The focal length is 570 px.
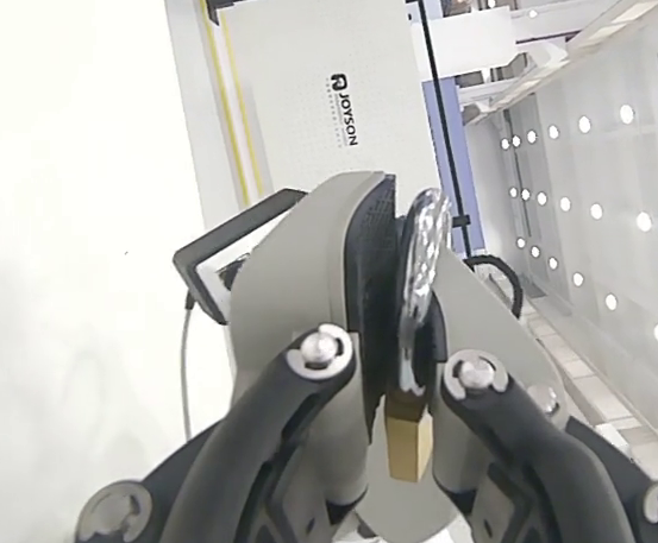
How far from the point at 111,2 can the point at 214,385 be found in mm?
387

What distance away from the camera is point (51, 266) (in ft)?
1.247

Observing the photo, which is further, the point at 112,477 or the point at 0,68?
the point at 112,477

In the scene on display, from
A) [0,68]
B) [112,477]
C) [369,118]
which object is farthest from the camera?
[369,118]

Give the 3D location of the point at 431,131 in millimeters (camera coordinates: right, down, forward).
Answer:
(581, -801, 3170)

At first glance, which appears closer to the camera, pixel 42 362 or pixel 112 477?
pixel 42 362

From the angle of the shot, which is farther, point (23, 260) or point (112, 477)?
point (112, 477)

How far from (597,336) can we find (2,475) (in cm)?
993.5

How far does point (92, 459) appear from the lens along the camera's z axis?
0.400 metres

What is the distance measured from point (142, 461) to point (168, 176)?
26.3 cm

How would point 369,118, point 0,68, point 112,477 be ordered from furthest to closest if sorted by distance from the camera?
point 369,118 → point 112,477 → point 0,68

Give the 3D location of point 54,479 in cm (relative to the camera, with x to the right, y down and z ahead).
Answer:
(-16.1, 12.2, 35.9)

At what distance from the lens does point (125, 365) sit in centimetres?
45.6

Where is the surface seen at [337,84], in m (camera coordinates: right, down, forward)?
(0.044, -1.029, 3.105)

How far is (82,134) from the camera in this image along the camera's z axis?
429 mm

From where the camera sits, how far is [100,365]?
16.58 inches

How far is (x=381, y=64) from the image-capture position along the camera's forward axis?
9.954 feet

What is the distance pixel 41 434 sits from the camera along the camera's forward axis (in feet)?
1.158

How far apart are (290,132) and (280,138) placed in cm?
7.2

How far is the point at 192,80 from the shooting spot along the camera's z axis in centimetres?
272.7

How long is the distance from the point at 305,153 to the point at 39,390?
2967 millimetres

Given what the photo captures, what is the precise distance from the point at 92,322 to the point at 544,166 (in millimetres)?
9858

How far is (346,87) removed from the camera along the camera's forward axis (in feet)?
10.164
